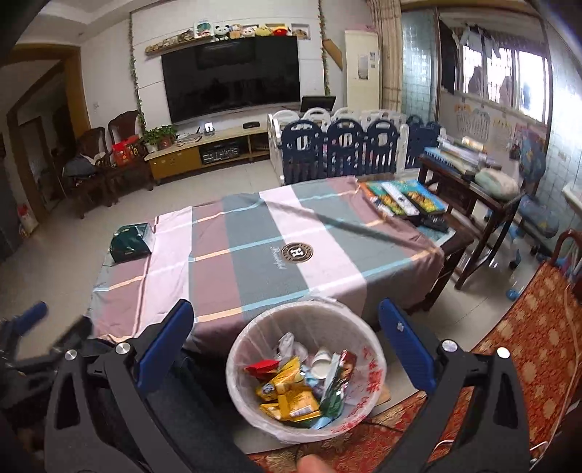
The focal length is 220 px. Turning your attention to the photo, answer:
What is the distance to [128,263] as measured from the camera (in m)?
0.585

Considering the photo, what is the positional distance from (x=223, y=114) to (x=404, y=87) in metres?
2.455

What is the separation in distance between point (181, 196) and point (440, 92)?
313.1 centimetres

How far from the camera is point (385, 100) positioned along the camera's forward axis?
7.828 ft

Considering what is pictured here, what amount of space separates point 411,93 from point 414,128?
3.413 feet

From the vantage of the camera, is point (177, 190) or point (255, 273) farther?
point (177, 190)

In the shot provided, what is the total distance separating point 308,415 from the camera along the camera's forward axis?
32.1 centimetres

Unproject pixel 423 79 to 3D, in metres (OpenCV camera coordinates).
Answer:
(1.671, -1.929, 1.869)

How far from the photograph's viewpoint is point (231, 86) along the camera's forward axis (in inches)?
86.93

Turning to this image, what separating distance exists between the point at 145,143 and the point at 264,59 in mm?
1750

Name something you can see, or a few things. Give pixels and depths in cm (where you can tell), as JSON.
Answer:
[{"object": "blue playpen fence", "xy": [342, 149], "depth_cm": 176.8}, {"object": "patterned red rug", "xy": [538, 345]}, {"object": "dark green pouch", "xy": [129, 242], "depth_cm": 58.1}, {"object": "white-lined trash bin", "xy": [367, 378], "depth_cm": 33.3}, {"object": "striped tablecloth", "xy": [254, 254], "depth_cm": 59.1}]

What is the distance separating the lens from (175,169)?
2.255 meters

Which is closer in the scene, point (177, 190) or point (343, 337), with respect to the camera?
point (343, 337)

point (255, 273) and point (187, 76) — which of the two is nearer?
point (255, 273)

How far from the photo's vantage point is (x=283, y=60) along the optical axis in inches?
84.39

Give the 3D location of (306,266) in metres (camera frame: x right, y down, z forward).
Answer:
(0.045, 0.074, 0.548)

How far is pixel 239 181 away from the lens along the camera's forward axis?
7.089ft

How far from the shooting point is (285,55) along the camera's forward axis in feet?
6.914
